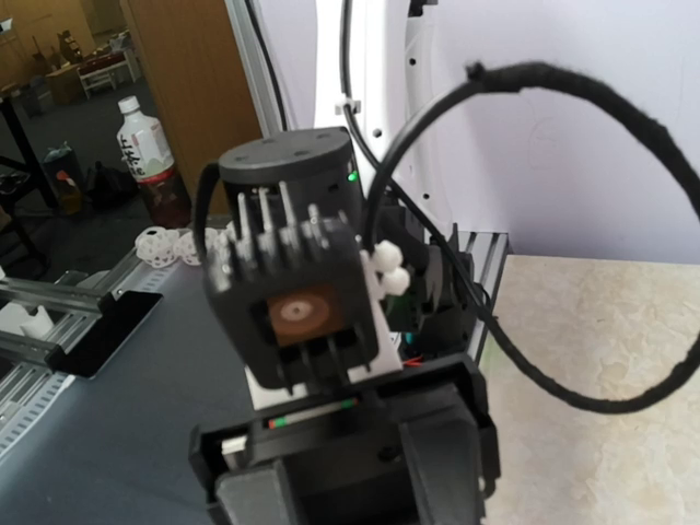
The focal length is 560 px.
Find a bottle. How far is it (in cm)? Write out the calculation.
Pixel: (142, 139)
Edge pixels: (130, 172), (172, 155)
Size in the image = sqrt((172 - 130)^2 + (172 - 155)^2) = 45 px
Actual size ≈ 7.3 cm
Distance from the camera = focal length * actual size / size in the image = 560 * 7.3 / 45 = 90.8 cm
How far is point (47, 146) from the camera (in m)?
3.946
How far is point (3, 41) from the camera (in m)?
4.595
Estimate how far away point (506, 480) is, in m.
0.437
